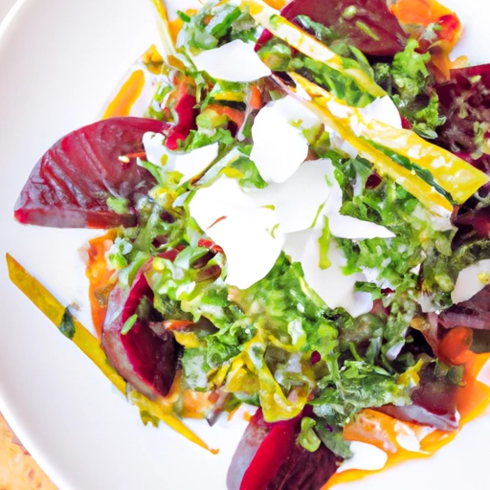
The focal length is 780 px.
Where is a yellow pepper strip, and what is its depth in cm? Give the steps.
Pixel: (94, 349)
Endpoints: (6, 257), (214, 453)
Size in pixels = √((214 − 6)² + (453 − 257)²) = 286 px
Physical size ≈ 11.0 cm
Depth = focal length × physical size ÷ size in pixels = 780 × 11.0 ÷ 286 = 30.0 cm
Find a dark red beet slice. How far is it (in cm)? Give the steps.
Pixel: (89, 177)
Endpoints: (20, 221), (166, 123)
Size in pixels = √((166 − 20)² + (221 − 123)²) = 176 px
Physical size ≈ 6.4 cm
Depth = focal length × physical size ÷ size in pixels = 780 × 6.4 ÷ 176 = 28.4 cm
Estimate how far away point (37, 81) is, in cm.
30.0
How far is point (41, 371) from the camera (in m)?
0.297
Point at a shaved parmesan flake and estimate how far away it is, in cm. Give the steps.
Pixel: (238, 230)
Endpoints: (210, 186), (266, 274)
Size in pixels = √((266 − 210)² + (274 − 186)²) = 104 px
Physical size ≈ 3.2 cm
Depth = focal length × physical size ÷ size in pixels = 780 × 3.2 ÷ 104 = 24.0 cm
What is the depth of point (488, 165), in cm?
26.8
